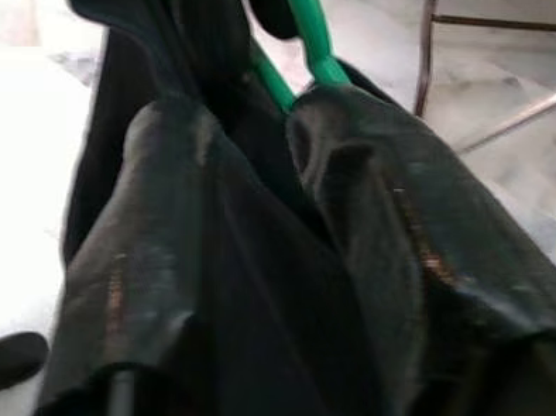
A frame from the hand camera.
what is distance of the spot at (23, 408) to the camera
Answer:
740 millimeters
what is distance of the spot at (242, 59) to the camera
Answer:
137 millimeters
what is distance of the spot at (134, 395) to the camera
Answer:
69 millimeters
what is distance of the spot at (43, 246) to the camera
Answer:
860 millimeters
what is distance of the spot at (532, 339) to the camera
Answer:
73 millimeters
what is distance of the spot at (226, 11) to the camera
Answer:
131 millimeters
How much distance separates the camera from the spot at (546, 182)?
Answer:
1127 millimeters
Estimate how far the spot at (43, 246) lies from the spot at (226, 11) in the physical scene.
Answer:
818 millimeters
